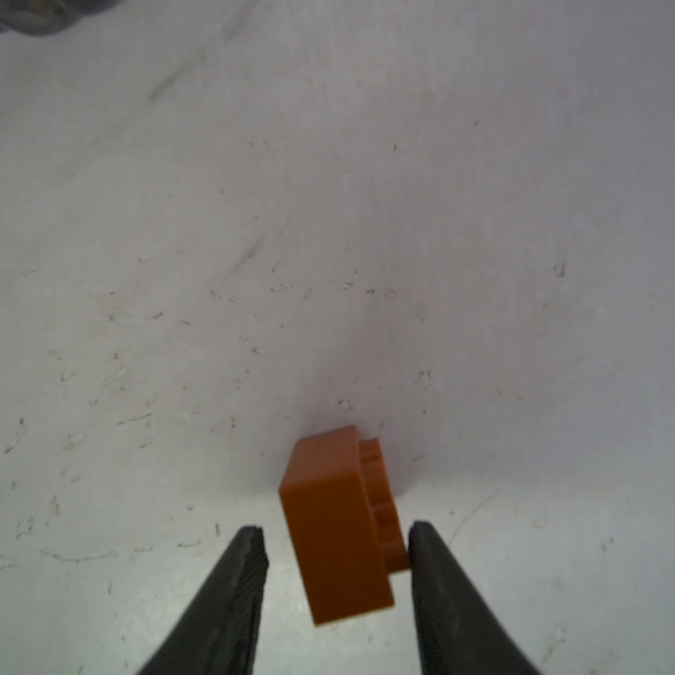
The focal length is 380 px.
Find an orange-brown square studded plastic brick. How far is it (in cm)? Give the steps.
Location: (333, 490)
Edges: (291, 536), (395, 509)
Apparent size = sqrt((395 - 291)^2 + (536 - 509)^2) = 107 px
Actual size: about 2.5 cm
Distance = focal length * actual size / apparent size = 380 * 2.5 / 107 = 8.9 cm
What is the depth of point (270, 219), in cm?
11.3
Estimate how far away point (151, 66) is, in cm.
11.2
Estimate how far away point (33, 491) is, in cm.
12.1
